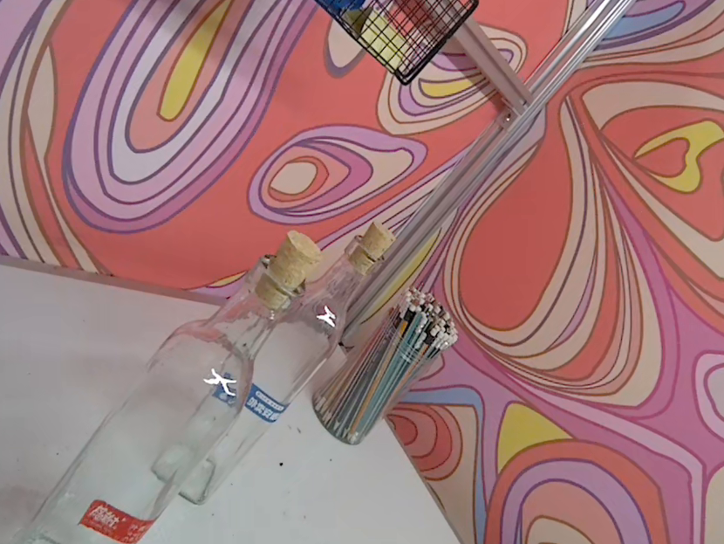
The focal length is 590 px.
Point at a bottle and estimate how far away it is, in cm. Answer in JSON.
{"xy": [154, 437], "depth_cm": 31.3}
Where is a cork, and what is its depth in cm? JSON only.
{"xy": [294, 259], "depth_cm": 29.6}
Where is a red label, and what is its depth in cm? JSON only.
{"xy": [102, 518], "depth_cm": 32.3}
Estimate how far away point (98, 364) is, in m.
0.540
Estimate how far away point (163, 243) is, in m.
0.691
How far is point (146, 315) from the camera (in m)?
0.638
